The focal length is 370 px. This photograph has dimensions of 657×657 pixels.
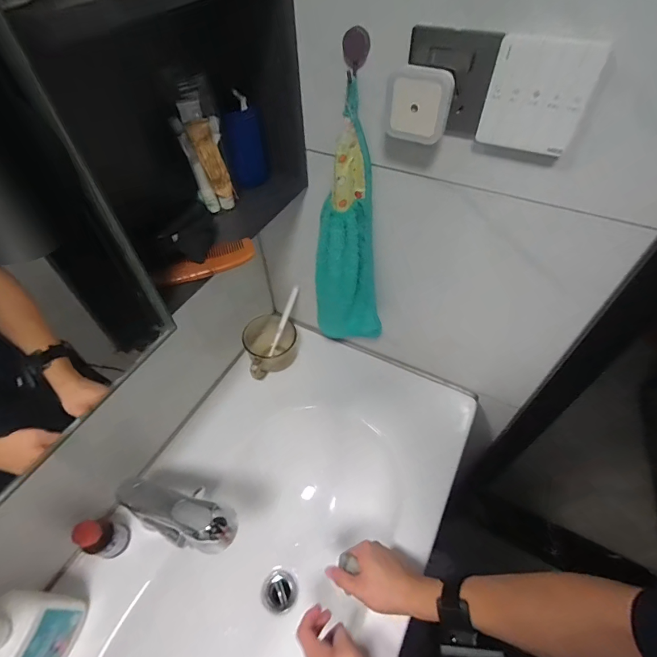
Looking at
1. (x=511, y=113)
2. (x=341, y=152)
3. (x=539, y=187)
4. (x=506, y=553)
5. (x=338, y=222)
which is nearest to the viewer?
(x=511, y=113)

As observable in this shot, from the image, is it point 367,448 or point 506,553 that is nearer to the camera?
point 367,448

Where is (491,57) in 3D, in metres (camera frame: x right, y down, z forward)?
(0.151, -0.252, 0.347)

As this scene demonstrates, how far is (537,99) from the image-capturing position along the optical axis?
34.7 centimetres

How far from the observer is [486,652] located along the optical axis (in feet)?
1.32

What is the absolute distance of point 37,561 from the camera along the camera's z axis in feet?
1.77

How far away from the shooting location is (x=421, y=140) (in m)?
0.40

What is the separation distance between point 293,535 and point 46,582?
1.263ft

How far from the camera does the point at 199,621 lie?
24.34 inches

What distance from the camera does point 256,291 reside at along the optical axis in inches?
33.05

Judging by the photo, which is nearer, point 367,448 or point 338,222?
point 338,222

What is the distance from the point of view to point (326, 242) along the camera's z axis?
0.56 m

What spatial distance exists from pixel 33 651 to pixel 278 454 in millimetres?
407

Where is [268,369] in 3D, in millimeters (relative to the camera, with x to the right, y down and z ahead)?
(-124, 84, 772)

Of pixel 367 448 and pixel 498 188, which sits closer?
pixel 498 188

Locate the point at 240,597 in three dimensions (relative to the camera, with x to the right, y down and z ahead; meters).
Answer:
(-0.156, 0.474, 0.659)

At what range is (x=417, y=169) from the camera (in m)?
0.47

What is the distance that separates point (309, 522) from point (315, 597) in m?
0.13

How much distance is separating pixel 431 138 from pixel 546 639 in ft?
1.67

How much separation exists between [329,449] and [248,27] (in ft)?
2.16

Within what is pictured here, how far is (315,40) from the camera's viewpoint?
610 millimetres

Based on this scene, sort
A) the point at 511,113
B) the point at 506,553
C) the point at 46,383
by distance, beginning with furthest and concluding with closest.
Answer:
the point at 506,553
the point at 46,383
the point at 511,113

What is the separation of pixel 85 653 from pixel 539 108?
2.827ft
